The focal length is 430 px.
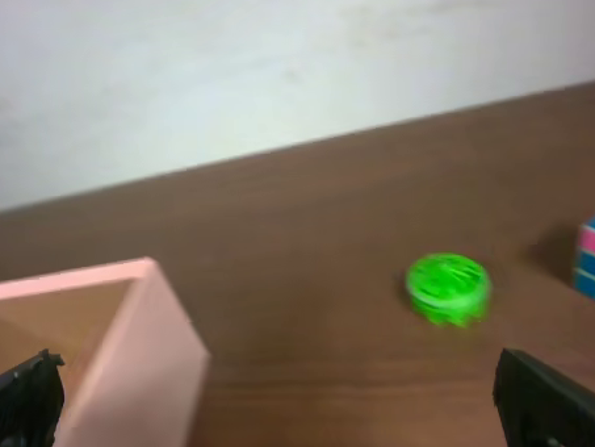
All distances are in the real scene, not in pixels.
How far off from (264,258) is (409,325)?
0.530 feet

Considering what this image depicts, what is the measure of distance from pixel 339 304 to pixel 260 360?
7.8 centimetres

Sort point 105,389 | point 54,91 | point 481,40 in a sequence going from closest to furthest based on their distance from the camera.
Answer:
point 105,389
point 481,40
point 54,91

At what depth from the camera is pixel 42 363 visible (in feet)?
0.278

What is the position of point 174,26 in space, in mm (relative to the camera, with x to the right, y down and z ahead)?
(-168, -266, 563)

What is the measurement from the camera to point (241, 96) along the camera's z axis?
2.011 feet

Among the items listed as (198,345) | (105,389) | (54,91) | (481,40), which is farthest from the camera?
(54,91)

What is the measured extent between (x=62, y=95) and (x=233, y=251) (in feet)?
1.333

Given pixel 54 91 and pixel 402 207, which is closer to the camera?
pixel 402 207

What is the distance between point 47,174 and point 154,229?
0.310 m

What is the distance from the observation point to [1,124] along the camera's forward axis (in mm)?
649

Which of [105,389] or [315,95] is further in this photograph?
[315,95]

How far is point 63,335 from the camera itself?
328 mm

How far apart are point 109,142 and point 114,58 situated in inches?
5.29

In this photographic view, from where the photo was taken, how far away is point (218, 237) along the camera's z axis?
477mm

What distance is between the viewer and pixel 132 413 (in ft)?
0.738

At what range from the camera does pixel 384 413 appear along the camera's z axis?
0.870 feet

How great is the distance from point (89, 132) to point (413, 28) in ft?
1.635

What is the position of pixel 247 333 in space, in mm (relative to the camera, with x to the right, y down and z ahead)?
(-41, 89, 346)

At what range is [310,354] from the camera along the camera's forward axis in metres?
0.314

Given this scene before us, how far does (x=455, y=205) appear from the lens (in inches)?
16.39

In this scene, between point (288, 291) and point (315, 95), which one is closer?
point (288, 291)

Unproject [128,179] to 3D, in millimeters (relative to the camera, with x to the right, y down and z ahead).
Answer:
(-285, -74, 697)
